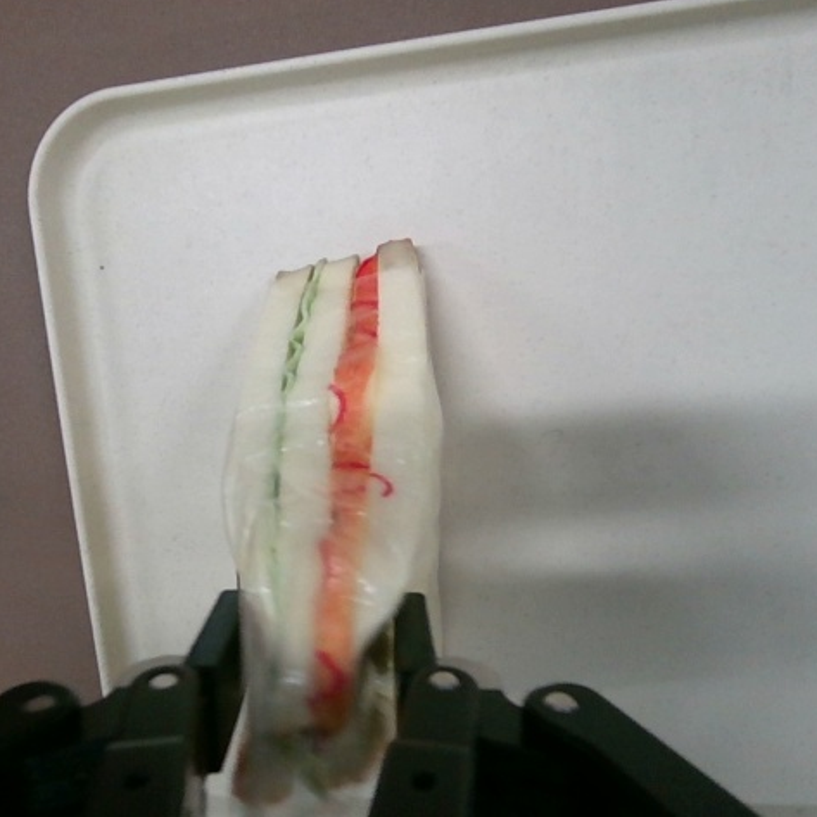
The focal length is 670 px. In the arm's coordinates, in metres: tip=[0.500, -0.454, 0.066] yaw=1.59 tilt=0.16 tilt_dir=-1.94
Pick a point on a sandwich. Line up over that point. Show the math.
Sandwich: at (335, 470)
Spot straight below the gripper: (324, 625)
Gap right in the picture ≈ 0.004 m
Gap up in the picture ≈ 0.038 m
Picture right, in the arm's axes = (cos(yaw), sin(yaw)) = (cos(1.59), sin(1.59)) = (-0.019, 1.000)
Picture up, in the arm's axes = (-sin(yaw), cos(yaw)) = (-1.000, -0.019)
Move = gap right · picture right + gap up · picture up = 0.004 · (-0.019, 1.000) + 0.038 · (-1.000, -0.019) = (-0.038, 0.003) m
Goal = tip + move = (0.500, -0.454) + (-0.038, 0.003) = (0.462, -0.451) m
Length of the move = √((-0.038)² + 0.003²) = 0.038 m
Lined up before the move (within 0.02 m)? 0.038 ≥ 0.02, so no
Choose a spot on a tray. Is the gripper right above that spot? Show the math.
Tray: at (648, 247)
Spot straight below the gripper: (324, 625)
Gap right in the picture ≈ 0.089 m
Gap up in the picture ≈ 0.096 m
Picture right, in the arm's axes = (cos(yaw), sin(yaw)) = (cos(1.59), sin(1.59)) = (-0.019, 1.000)
Picture up, in the arm's axes = (-sin(yaw), cos(yaw)) = (-1.000, -0.019)
Move = gap right · picture right + gap up · picture up = 0.089 · (-0.019, 1.000) + 0.096 · (-1.000, -0.019) = (-0.098, 0.087) m
Goal = tip + move = (0.500, -0.454) + (-0.098, 0.087) = (0.402, -0.367) m
Length of the move = √((-0.098)² + 0.087²) = 0.131 m
Lined up (within 0.02 m)? 0.131 ≥ 0.02, so no
